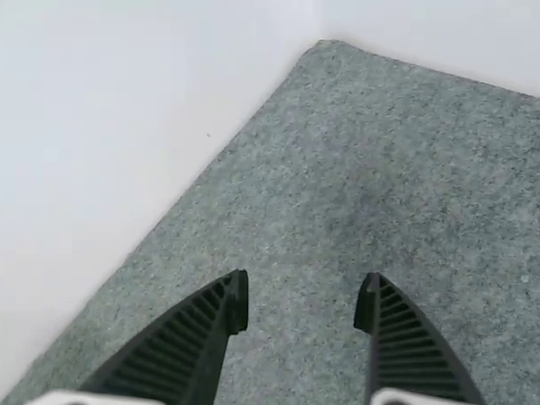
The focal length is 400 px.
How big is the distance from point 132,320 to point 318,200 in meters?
0.21

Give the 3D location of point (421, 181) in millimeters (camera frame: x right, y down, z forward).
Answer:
(132, -19, 346)

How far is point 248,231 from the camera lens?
38.9 cm

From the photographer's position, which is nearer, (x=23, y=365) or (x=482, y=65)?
(x=482, y=65)

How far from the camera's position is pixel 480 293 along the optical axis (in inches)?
11.43

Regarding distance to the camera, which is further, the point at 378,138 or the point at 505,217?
the point at 378,138

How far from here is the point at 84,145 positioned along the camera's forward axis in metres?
0.35

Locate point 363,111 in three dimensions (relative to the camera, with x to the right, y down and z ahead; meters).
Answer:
(0.095, -0.092, 0.402)

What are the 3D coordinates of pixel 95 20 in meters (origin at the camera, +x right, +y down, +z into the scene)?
(-0.136, -0.142, 0.317)

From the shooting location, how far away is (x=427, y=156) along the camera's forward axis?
35.5 centimetres

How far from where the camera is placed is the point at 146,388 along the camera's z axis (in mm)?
80

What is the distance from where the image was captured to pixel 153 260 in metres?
0.42

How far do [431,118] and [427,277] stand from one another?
153mm

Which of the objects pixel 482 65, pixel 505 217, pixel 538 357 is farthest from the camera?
pixel 482 65

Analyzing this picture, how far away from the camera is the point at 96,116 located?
1.149ft

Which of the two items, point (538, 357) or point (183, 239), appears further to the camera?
point (183, 239)

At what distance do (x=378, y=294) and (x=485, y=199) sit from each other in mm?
256

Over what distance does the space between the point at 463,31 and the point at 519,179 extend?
14.1cm

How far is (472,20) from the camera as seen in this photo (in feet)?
1.11

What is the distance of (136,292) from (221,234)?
0.344ft

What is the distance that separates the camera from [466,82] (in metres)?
0.37

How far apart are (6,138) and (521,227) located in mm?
398

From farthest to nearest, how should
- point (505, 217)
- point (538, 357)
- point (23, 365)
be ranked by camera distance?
point (23, 365), point (505, 217), point (538, 357)
